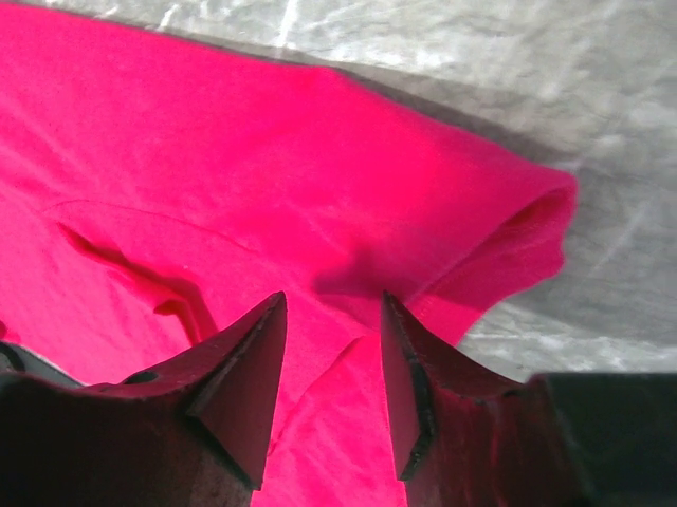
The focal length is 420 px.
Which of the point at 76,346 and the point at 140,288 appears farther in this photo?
the point at 76,346

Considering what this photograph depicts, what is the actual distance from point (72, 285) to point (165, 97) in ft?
0.686

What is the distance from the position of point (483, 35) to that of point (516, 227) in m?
0.055

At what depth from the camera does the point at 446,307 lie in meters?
0.158

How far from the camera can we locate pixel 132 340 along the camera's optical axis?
0.302 metres

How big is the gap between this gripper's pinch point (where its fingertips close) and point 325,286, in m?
0.023

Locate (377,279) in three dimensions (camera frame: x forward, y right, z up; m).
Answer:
(0.159, 0.011, -0.011)

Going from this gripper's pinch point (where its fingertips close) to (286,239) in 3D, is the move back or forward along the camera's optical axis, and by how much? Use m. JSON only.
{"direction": "forward", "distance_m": 0.021}

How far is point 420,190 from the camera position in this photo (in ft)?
0.428

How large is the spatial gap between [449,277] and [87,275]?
0.252 metres

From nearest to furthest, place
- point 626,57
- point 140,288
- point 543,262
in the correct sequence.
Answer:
1. point 626,57
2. point 543,262
3. point 140,288

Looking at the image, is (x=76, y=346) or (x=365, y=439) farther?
(x=76, y=346)

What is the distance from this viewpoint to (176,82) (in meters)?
0.157

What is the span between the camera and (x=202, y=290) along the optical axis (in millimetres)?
221

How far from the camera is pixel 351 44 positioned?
127mm

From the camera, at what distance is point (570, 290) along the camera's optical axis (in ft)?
0.450

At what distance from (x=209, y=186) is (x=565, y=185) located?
135 millimetres

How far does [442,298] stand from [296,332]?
76 mm

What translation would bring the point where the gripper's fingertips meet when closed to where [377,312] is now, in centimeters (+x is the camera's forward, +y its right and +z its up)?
(1.9, 1.8, -0.6)

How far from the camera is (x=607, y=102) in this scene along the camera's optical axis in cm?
10.6

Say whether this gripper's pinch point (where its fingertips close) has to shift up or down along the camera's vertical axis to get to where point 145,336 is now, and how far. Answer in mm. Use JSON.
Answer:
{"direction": "down", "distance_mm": 40}

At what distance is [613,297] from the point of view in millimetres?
132

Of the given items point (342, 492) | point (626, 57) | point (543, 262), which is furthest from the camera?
point (342, 492)

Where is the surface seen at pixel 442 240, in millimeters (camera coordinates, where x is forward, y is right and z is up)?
(135, 31, 4)

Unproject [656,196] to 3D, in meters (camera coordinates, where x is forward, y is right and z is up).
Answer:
(0.112, 0.084, 0.015)

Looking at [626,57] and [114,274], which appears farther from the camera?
[114,274]

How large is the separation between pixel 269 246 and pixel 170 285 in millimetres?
82
